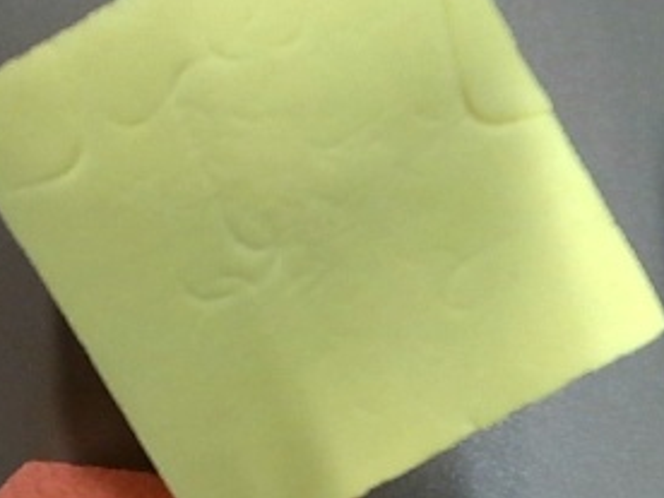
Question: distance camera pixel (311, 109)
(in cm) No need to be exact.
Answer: 10 cm.

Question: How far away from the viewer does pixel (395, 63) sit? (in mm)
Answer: 104 mm.

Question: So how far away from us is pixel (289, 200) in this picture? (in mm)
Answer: 103 mm.

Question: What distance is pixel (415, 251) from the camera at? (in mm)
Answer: 104 mm.

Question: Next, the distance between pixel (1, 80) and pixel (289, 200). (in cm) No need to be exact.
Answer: 3 cm.

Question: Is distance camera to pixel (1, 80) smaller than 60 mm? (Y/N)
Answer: N.

